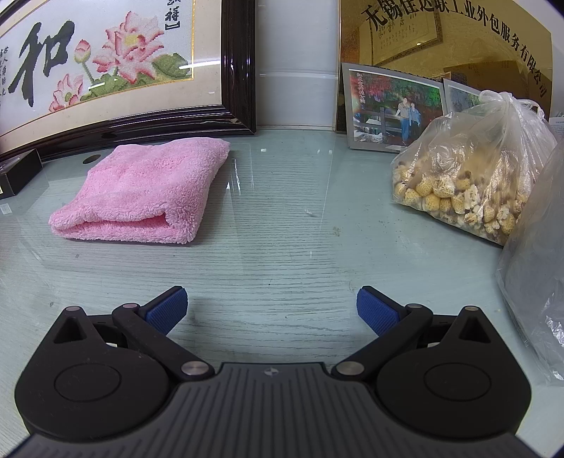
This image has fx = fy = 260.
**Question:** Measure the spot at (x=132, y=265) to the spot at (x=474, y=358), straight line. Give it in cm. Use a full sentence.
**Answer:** The Euclidean distance from the spot at (x=132, y=265) to the spot at (x=474, y=358) measures 21.3 cm.

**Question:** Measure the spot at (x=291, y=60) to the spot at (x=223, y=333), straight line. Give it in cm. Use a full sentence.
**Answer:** The Euclidean distance from the spot at (x=291, y=60) to the spot at (x=223, y=333) measures 42.4 cm.

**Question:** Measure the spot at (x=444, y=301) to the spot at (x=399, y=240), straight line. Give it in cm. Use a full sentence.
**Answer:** The Euclidean distance from the spot at (x=444, y=301) to the spot at (x=399, y=240) measures 6.8 cm.

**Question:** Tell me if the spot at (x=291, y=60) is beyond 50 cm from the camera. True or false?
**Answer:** false

